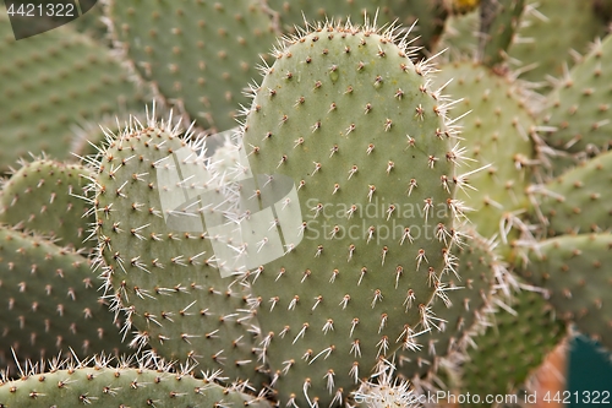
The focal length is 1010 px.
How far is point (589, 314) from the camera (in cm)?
93.3
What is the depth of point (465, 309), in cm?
80.4
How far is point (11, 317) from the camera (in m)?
0.79
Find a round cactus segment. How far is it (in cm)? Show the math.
Location: (170, 253)
Endpoints: (126, 130), (212, 370)
Size in the image = √((212 − 126)² + (370 − 130)²) = 255 px
Real size ≈ 18.3 cm
Depth = focal length × real size ÷ size in the image = 1010 × 18.3 ÷ 255 = 72.5 cm
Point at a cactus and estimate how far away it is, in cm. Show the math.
Location: (332, 194)
Endpoints: (339, 400), (358, 28)
Size in the image = √((358 − 339)² + (400 − 28)²) = 372 px
Real size ≈ 25.6 cm
Depth = focal length × real size ÷ size in the image = 1010 × 25.6 ÷ 372 = 69.5 cm
